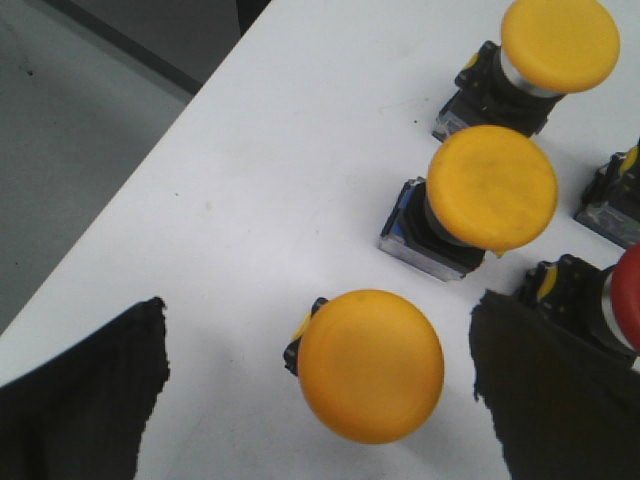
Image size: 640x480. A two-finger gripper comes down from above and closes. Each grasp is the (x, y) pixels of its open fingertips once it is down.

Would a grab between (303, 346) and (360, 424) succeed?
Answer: No

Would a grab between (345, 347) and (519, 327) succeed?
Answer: No

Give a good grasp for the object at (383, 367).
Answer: [[344, 468], [368, 264]]

